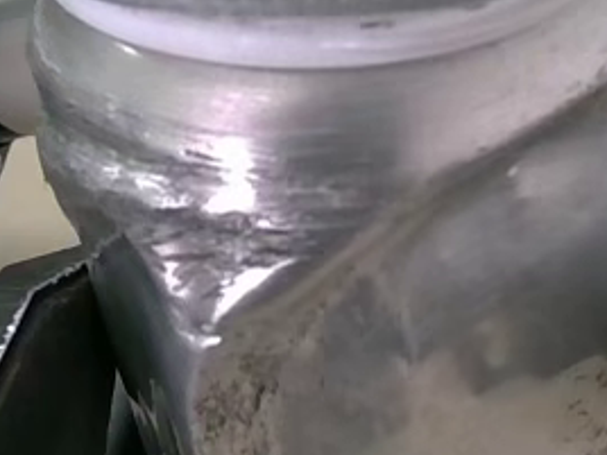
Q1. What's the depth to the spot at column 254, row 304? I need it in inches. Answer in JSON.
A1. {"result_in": 2.8}

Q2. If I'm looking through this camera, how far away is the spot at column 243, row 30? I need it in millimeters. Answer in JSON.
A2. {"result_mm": 60}

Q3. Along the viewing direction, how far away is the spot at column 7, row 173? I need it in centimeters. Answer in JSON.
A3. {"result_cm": 38.2}

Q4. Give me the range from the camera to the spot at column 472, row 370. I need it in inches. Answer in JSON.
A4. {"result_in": 3.1}

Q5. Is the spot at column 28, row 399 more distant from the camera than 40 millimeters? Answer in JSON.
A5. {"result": true}

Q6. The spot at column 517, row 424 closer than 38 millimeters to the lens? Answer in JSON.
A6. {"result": false}

